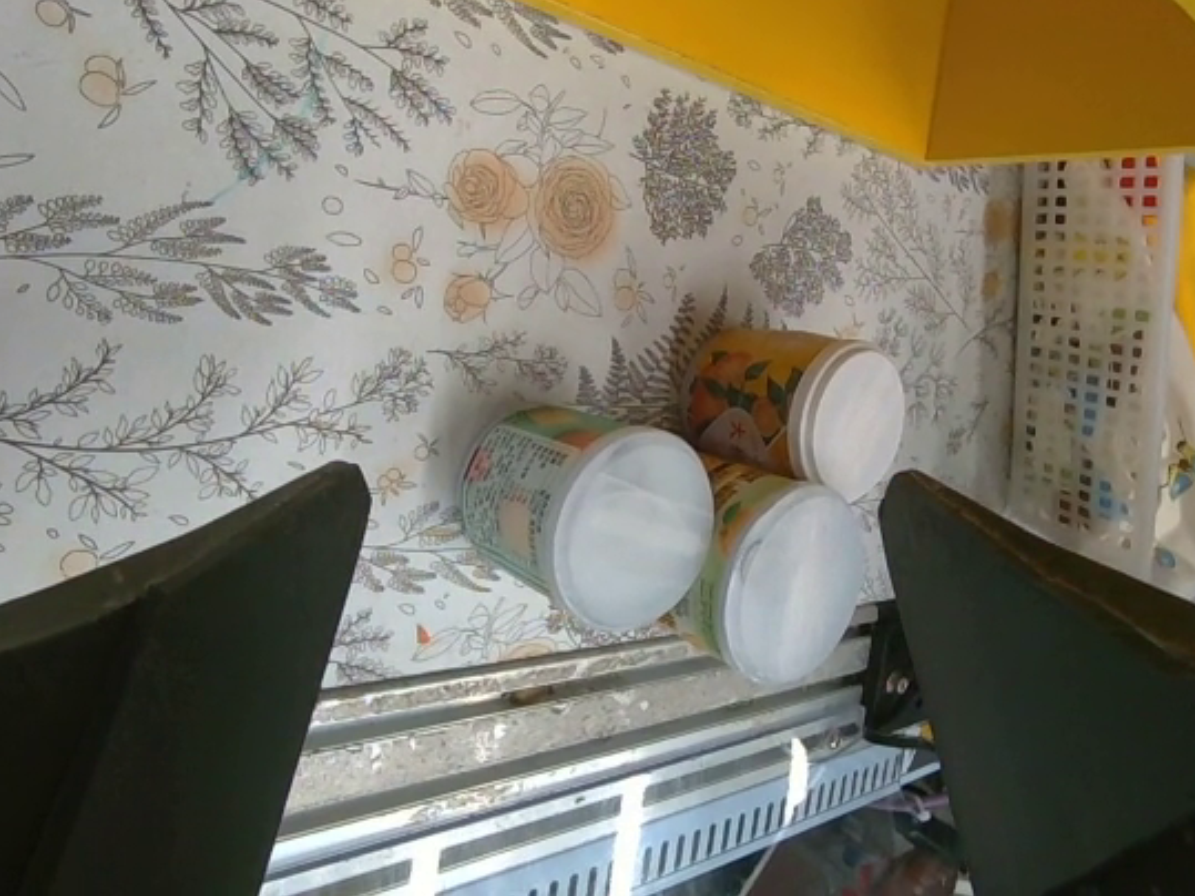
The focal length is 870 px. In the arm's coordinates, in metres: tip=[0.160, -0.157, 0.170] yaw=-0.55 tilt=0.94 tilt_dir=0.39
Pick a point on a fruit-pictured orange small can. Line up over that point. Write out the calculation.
Fruit-pictured orange small can: at (794, 404)
Where the gripper would land: (295, 370)
Gap right in the picture ≈ 0.167 m
Gap up in the picture ≈ -0.021 m
Picture right, in the arm's axes = (cos(yaw), sin(yaw)) = (cos(-0.55), sin(-0.55)) = (0.853, -0.523)
Picture up, in the arm's axes = (-sin(yaw), cos(yaw)) = (0.523, 0.853)
Move = gap right × picture right + gap up × picture up = 0.167 × (0.853, -0.523) + (-0.021) × (0.523, 0.853) = (0.131, -0.105) m
New position = tip + move = (0.160, -0.157) + (0.131, -0.105) = (0.291, -0.262) m
Length of the move = √(0.131² + (-0.105)²) = 0.168 m
Lined up to begin with (within 0.02 m)? 0.168 ≥ 0.02, so no
